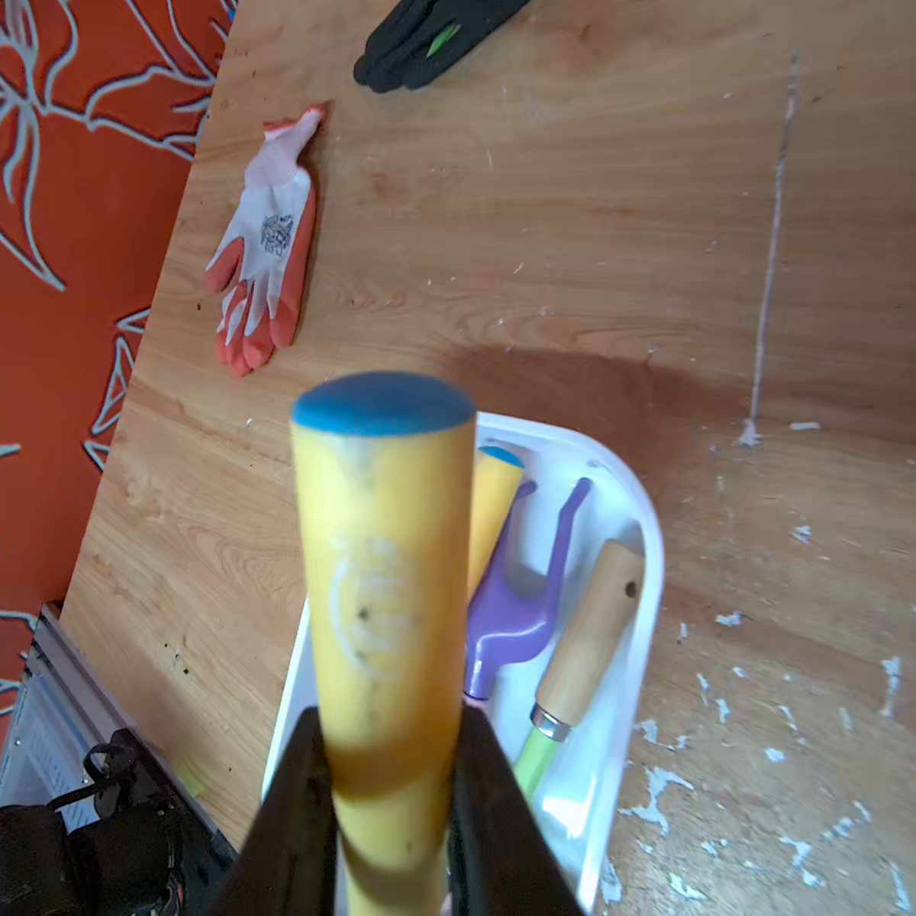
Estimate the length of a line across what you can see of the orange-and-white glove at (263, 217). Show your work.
Physical size ≈ 21.0 cm
Endpoints: (239, 376), (278, 124)
Size in pixels = sqrt((278 - 239)^2 + (376 - 124)^2) = 255 px
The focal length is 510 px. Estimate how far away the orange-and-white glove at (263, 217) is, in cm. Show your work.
Depth = focal length * physical size / size in pixels = 510 * 21.0 / 255 = 42.0 cm
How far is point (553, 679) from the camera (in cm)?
23.4
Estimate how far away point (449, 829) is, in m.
0.075
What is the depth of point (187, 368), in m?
0.499
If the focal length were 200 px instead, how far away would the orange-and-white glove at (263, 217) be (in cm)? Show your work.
Depth = focal length * physical size / size in pixels = 200 * 21.0 / 255 = 16.5 cm
